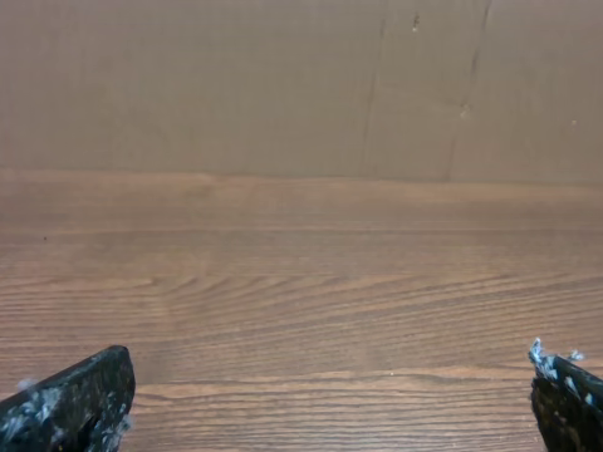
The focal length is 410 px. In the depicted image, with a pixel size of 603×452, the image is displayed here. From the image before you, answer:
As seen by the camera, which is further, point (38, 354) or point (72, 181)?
point (72, 181)

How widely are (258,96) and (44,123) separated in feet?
0.921

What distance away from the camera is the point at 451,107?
23.29 inches

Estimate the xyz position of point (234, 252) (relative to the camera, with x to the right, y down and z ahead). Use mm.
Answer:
(-69, 28, 436)

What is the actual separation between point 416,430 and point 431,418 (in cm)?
1.5

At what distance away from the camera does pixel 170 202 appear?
1.719 ft

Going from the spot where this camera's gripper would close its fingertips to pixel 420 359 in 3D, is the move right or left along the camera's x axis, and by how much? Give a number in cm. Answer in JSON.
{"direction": "right", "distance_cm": 8.7}

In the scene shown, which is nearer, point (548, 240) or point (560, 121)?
point (548, 240)

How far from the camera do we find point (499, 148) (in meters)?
0.628

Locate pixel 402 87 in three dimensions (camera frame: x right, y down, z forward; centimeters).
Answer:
(14.6, -19.9, 57.4)

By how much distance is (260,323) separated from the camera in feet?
1.137

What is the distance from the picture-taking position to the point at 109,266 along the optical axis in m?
0.406

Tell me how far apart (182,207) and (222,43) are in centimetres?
21.8

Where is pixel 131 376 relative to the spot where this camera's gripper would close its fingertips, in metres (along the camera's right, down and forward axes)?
(-0.048, 0.001, 0.005)

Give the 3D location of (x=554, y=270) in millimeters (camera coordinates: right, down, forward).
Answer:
(285, 50, 433)

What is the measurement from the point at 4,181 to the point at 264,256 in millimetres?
368

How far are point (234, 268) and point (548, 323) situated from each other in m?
0.304

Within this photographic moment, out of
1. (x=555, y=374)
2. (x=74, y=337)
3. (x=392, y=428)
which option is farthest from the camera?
(x=74, y=337)

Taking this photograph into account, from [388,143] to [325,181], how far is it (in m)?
0.112

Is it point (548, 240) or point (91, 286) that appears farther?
point (548, 240)

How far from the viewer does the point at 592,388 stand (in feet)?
0.234

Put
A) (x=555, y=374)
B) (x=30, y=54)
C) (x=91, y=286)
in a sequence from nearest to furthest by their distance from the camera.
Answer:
(x=555, y=374) → (x=91, y=286) → (x=30, y=54)

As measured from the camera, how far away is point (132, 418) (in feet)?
0.880

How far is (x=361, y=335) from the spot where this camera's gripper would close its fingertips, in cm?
25.4

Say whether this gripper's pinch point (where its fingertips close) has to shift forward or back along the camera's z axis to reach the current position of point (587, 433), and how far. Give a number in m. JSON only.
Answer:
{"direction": "back", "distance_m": 0.022}

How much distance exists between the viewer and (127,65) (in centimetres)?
54.0

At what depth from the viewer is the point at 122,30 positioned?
52.2 cm
